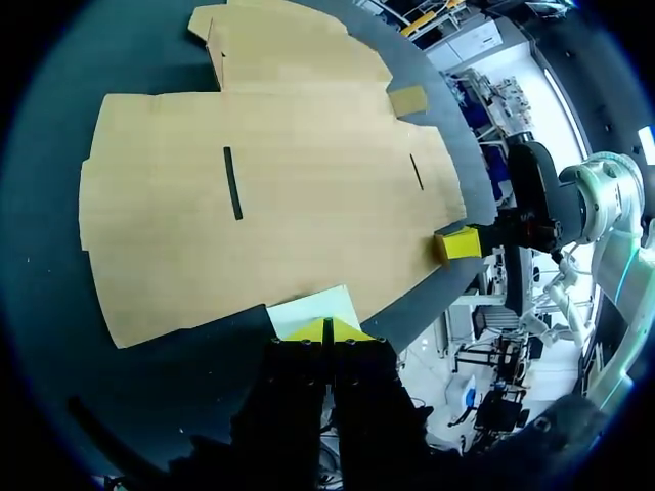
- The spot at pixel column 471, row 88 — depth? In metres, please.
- Around 2.748 m.
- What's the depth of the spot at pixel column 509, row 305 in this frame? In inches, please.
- The camera is 37.2 in from the spot at pixel column 509, row 305.
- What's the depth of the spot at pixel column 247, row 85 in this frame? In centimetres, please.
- It's roughly 11.7 cm from the lens.
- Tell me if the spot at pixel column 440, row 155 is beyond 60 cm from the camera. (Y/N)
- N
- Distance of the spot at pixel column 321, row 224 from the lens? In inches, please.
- About 5.3 in from the camera.
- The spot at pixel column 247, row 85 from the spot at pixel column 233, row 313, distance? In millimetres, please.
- About 148 mm.
